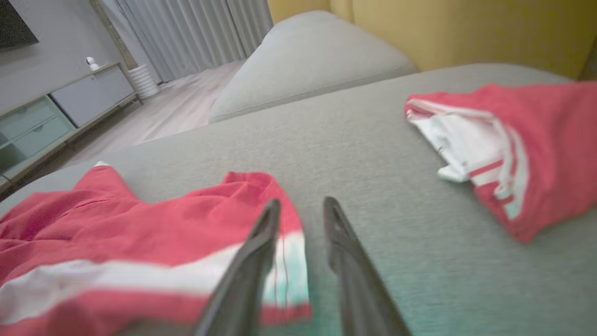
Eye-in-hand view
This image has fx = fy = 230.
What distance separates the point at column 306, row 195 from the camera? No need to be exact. The distance from the camera to the point at column 306, row 195 comes out to 195 millimetres.
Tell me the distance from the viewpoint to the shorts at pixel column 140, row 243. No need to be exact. The distance from the camera to the shorts at pixel column 140, row 243 comes out to 162 millimetres.
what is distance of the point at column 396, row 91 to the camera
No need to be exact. Looking through the camera, the point at column 396, row 91 is about 313 millimetres away.
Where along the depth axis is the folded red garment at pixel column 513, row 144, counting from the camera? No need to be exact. From where the picture was taken, the folded red garment at pixel column 513, row 144 is about 139 millimetres away.
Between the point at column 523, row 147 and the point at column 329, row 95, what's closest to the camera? Comparing the point at column 523, row 147 and the point at column 329, row 95, the smaller distance from the camera belongs to the point at column 523, row 147.
